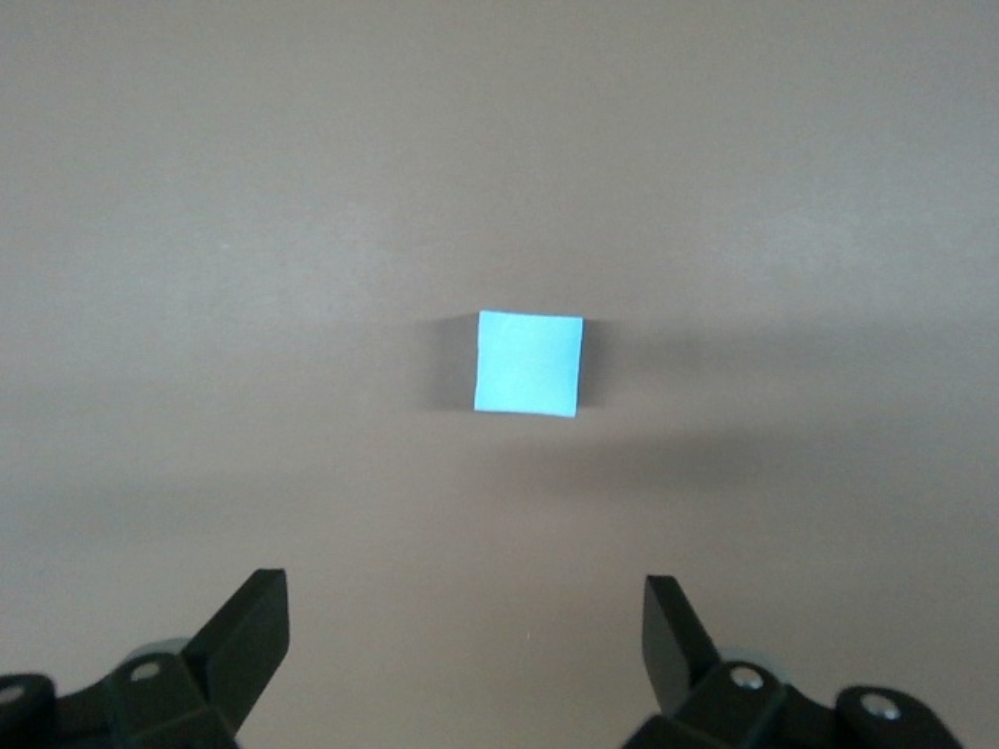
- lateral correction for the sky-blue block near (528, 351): right
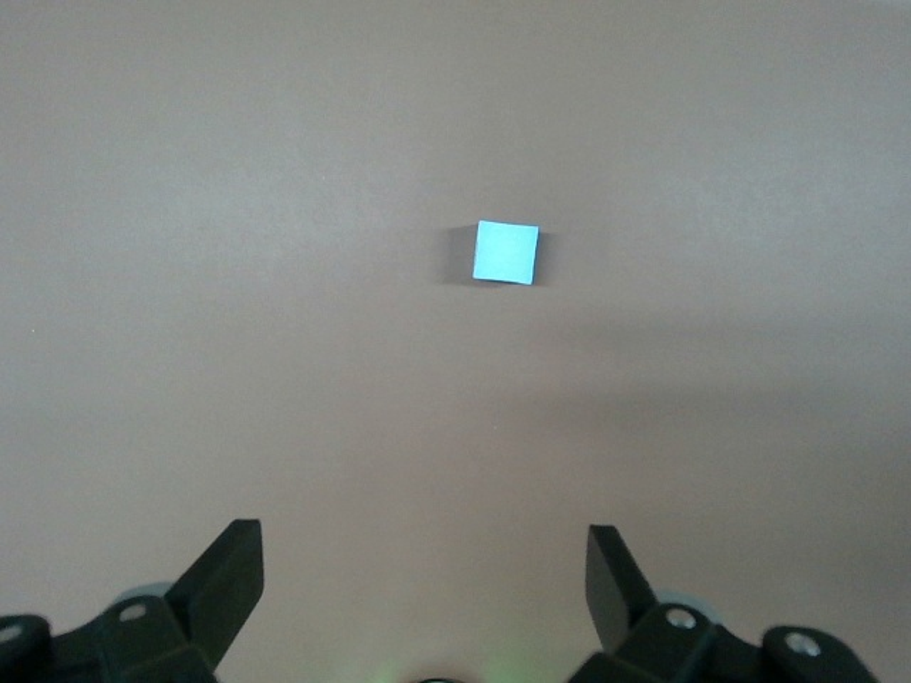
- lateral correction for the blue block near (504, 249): right
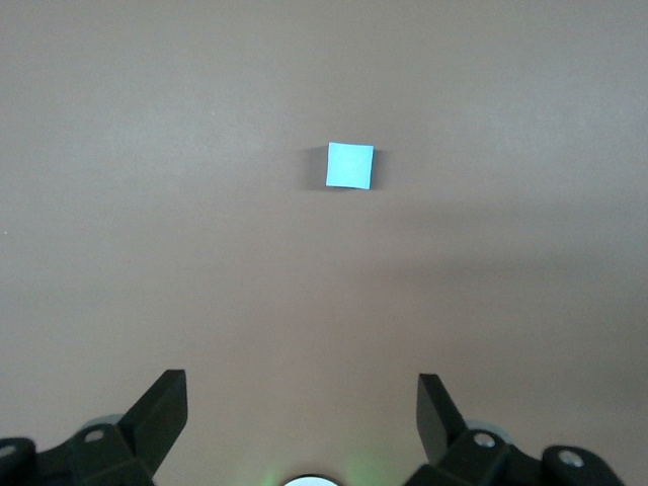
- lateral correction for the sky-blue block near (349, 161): right
